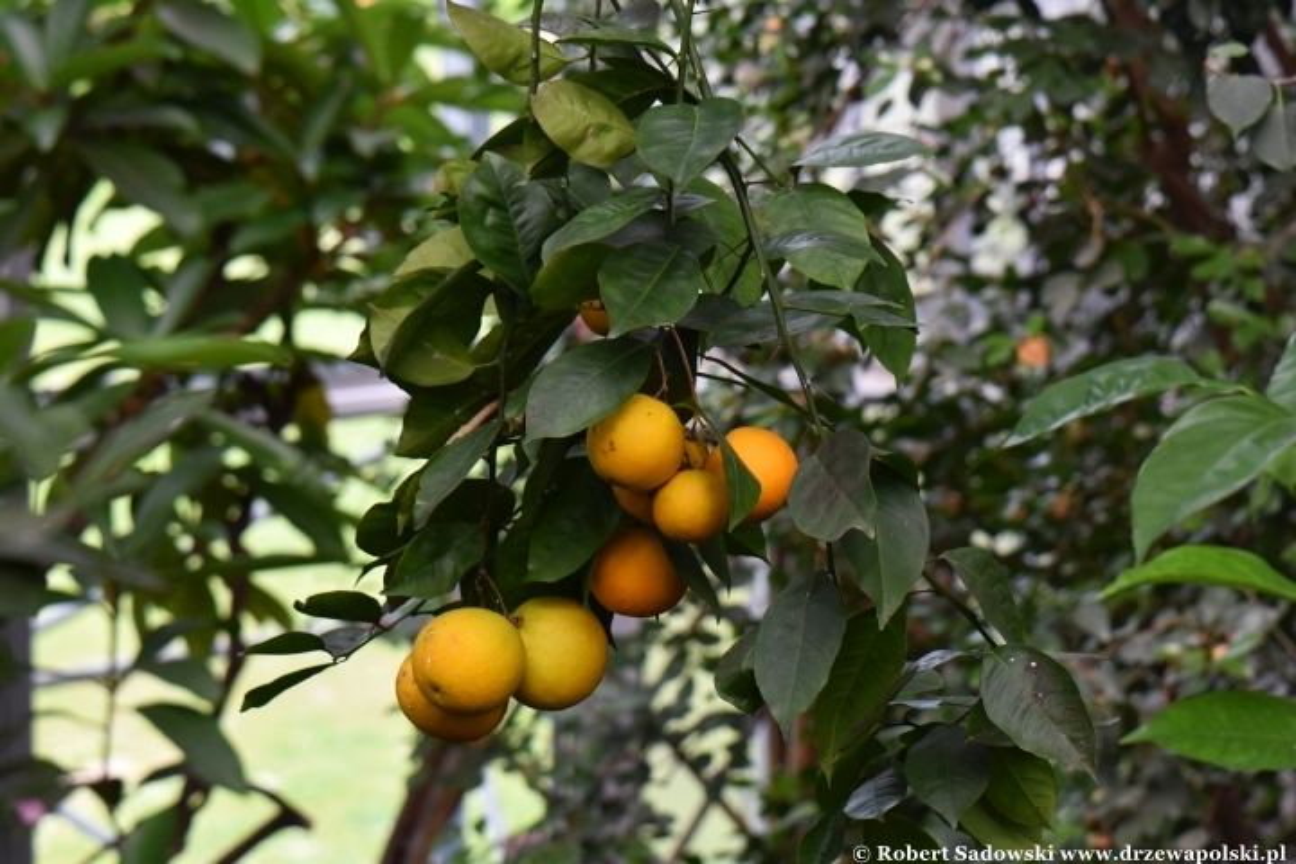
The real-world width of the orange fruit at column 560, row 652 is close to 65 mm.
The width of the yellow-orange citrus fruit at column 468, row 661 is 61 mm.
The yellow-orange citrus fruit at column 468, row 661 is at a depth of 1105 mm.
